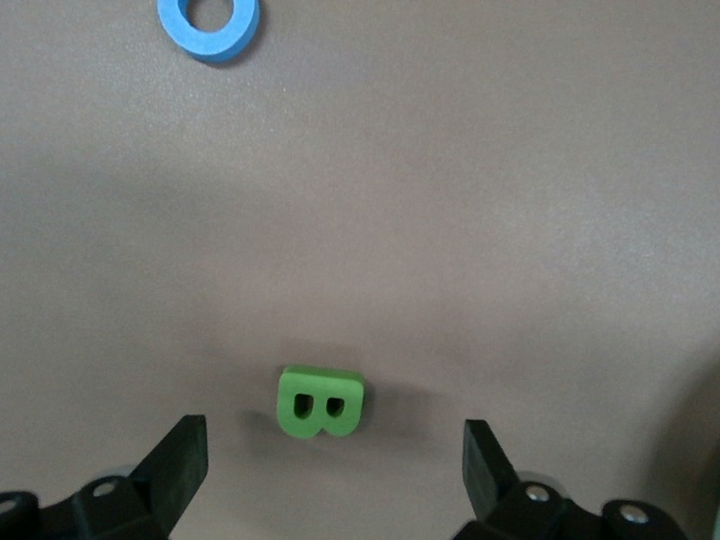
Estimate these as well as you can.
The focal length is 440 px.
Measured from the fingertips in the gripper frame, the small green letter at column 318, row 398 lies 0.2 inches left, 0.8 inches up and 0.4 inches back.
